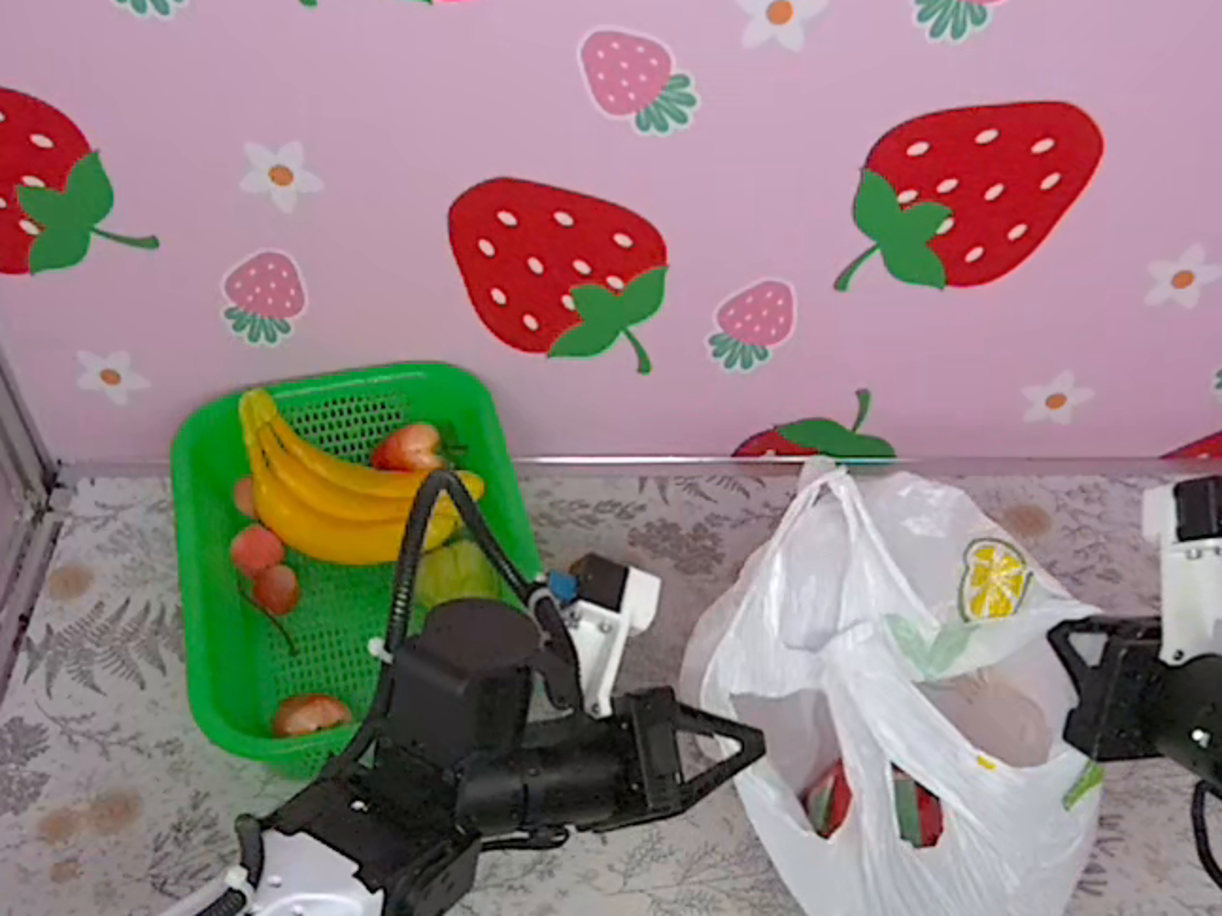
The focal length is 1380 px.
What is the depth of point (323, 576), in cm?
116.1
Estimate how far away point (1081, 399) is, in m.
1.228
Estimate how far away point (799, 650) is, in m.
0.805
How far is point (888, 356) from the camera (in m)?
1.186
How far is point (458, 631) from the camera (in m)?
0.652
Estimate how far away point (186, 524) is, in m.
1.082
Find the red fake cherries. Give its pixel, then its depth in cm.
(257, 552), 113.3 cm
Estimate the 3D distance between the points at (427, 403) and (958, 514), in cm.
51.8
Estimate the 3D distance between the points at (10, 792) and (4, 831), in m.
0.034
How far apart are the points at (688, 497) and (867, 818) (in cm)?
46.8
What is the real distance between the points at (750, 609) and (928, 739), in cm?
12.4
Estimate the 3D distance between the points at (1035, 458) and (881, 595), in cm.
53.0
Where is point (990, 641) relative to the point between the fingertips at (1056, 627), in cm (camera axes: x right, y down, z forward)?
-3.5, 0.8, 0.9
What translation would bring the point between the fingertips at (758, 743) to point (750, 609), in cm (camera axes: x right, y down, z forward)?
-0.5, -7.6, -0.6
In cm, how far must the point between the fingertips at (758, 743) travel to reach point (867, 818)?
8.9
